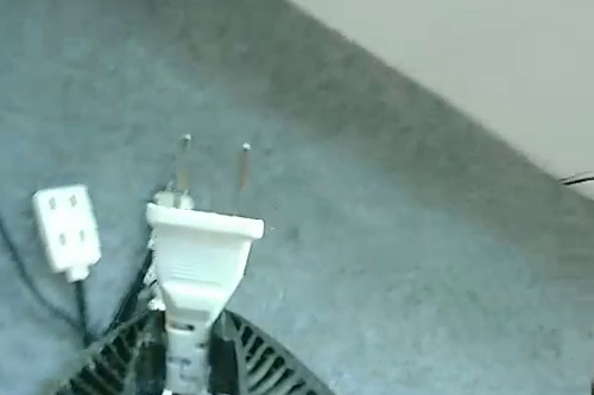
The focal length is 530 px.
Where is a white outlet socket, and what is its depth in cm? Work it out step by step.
Pixel: (67, 228)
Edge pixels: (57, 187), (82, 280)
Size in the image = sqrt((82 - 57)^2 + (280 - 187)^2) = 96 px
True size ≈ 5.8 cm
Distance from the camera = focal length * true size / size in the image = 530 * 5.8 / 96 = 32.0 cm
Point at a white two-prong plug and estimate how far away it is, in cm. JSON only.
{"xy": [200, 246], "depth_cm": 11.4}
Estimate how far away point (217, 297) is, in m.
0.12
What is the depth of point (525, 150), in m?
0.53
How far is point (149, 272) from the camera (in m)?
0.35
